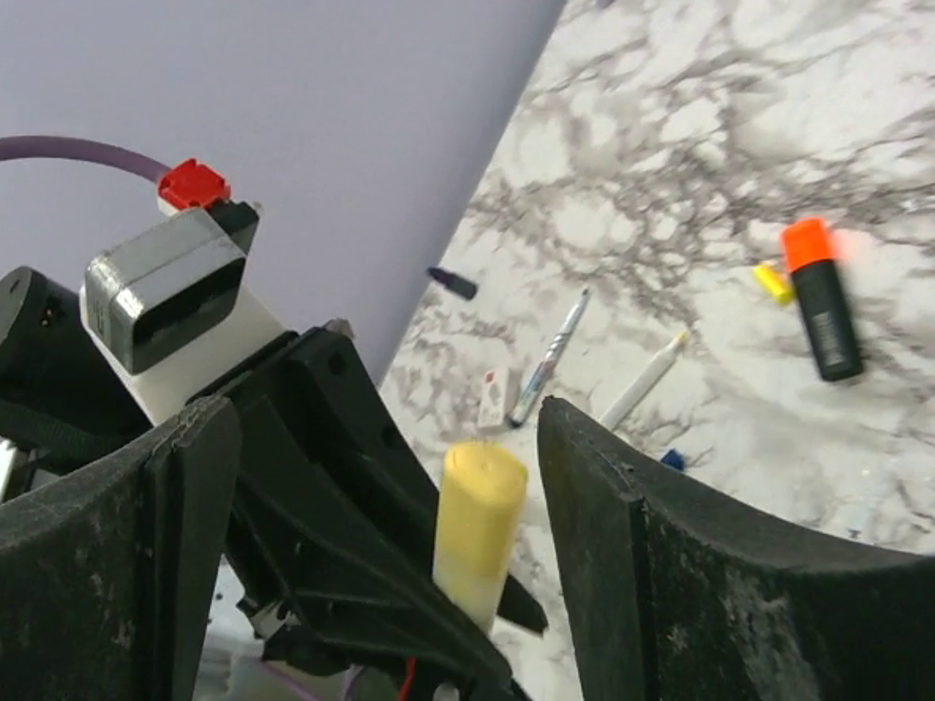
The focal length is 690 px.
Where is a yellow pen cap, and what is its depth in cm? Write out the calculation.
Position in the image: (482, 488)
Edges: (437, 528), (513, 539)
Size in the image = √((513 - 437)² + (539 - 528)²) = 77 px
Real size ≈ 2.2 cm
Depth = focal length · real size / size in the image = 690 · 2.2 / 77 = 19.7 cm
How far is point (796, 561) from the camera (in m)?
0.060
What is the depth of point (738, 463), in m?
0.427
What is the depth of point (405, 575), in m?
0.218
